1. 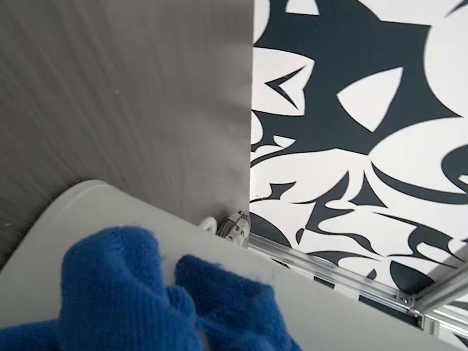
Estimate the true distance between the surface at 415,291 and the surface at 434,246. 238 millimeters
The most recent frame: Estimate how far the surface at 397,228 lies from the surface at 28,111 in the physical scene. 738 millimeters
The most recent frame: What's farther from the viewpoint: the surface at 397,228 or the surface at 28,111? the surface at 397,228
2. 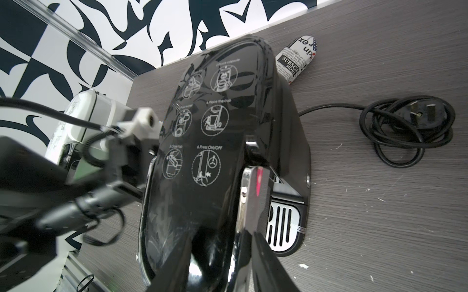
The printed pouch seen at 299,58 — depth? 309 millimeters
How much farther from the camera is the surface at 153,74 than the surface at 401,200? 452 millimeters
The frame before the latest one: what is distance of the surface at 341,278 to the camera 1001 millimeters
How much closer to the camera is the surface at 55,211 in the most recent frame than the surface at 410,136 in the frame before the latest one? 361 millimeters
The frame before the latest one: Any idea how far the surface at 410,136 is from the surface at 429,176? 88 millimeters
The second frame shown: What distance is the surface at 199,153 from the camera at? 112 millimeters
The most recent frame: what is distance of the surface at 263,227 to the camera 96 millimeters
